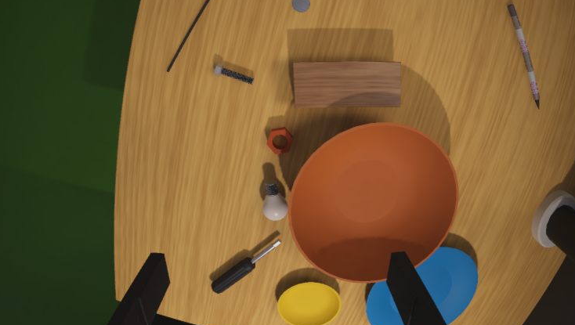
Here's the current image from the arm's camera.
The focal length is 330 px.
depth to the bowl at <373, 201>: 38.8 cm
depth to the block at <346, 84>: 32.0 cm
depth to the nut at <277, 148>: 36.2 cm
depth to the point at <317, 281>: 43.0 cm
depth to the point at <406, 92>: 35.2 cm
